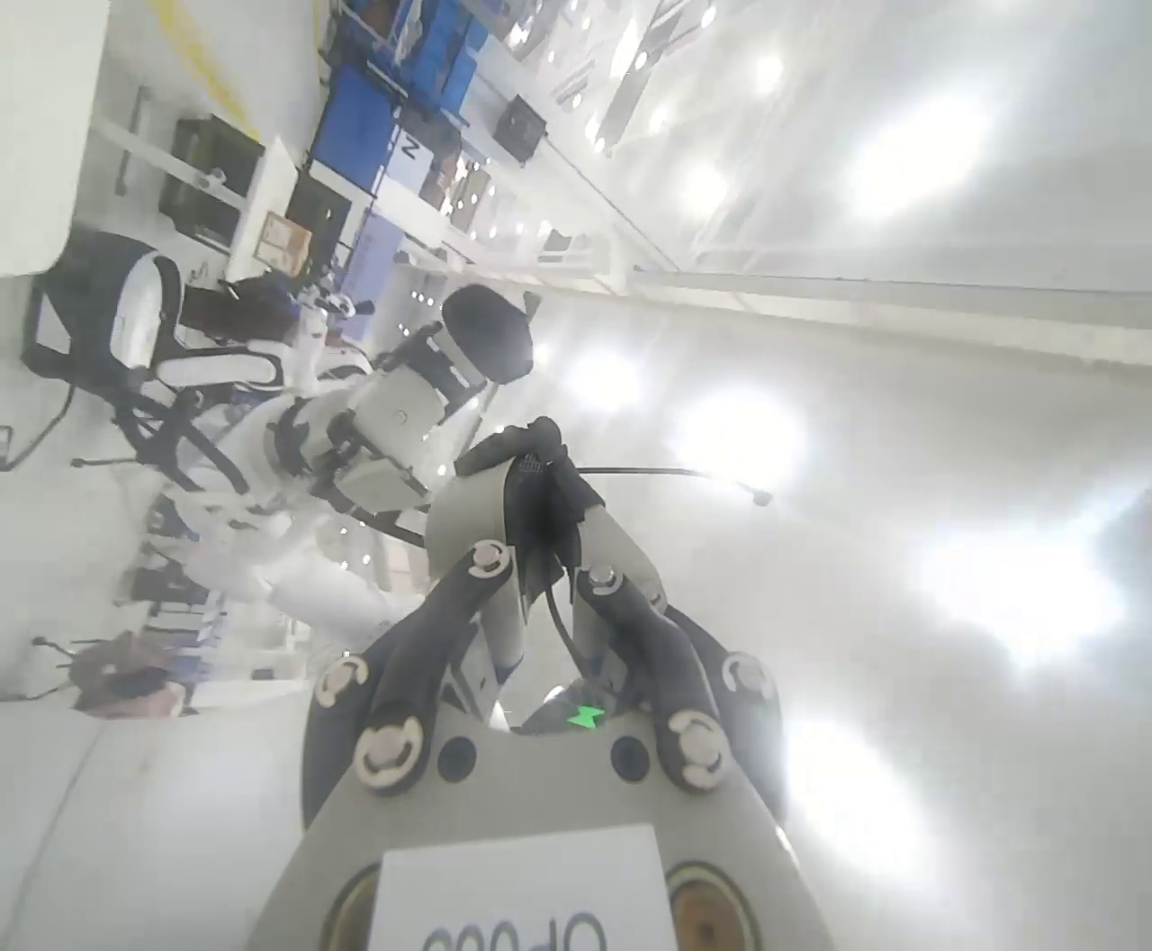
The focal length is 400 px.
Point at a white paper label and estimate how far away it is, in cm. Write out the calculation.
Pixel: (565, 890)
Opposite edges: (378, 887), (665, 887)
Apparent size = 665 − 378 = 287 px
True size ≈ 3.6 cm
Distance from the camera = focal length × true size / apparent size = 400 × 3.6 / 287 = 5.0 cm
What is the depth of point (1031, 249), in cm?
166.9
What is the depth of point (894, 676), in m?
1.610
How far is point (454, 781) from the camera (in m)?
0.062
